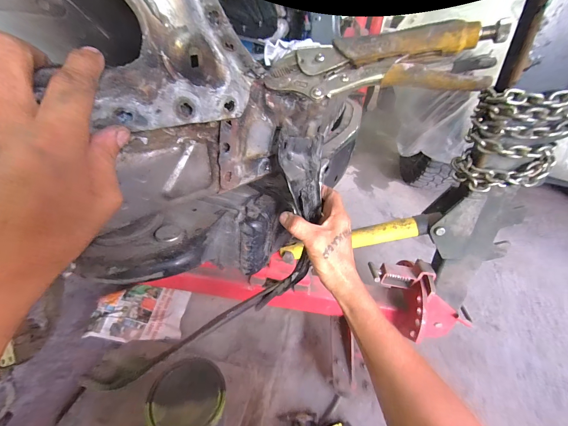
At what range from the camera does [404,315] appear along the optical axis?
0.815 meters

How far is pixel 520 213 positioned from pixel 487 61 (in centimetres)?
63.0

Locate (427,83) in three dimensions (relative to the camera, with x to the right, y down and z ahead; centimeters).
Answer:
(13.3, -11.9, 24.5)

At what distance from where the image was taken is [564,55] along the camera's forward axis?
1.629ft

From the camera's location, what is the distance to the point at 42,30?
9.27 inches

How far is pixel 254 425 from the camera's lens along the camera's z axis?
2.413ft

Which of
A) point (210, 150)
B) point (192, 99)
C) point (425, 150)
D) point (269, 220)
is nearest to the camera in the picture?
point (192, 99)

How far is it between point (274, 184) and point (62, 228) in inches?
10.11

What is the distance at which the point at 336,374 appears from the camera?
2.460 feet

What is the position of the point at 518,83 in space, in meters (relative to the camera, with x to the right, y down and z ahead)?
(0.465, -0.256, 0.523)

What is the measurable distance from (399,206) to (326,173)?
55.08 inches

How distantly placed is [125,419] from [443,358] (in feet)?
3.322

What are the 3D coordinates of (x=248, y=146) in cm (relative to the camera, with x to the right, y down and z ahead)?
(-4.3, -8.0, 32.3)

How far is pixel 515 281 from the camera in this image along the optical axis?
126.3 cm

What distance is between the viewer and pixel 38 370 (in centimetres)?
76.3

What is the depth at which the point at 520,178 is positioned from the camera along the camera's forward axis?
58.9 centimetres

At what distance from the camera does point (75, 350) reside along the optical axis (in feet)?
2.693

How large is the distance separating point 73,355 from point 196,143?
93.3 centimetres

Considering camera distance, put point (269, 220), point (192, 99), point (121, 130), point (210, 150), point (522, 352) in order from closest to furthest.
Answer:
point (121, 130), point (192, 99), point (210, 150), point (269, 220), point (522, 352)

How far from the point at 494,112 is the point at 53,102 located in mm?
717

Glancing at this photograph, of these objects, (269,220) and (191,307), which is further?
(191,307)

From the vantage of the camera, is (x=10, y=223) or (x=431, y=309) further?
(x=431, y=309)

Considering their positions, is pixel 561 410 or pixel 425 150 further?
pixel 425 150
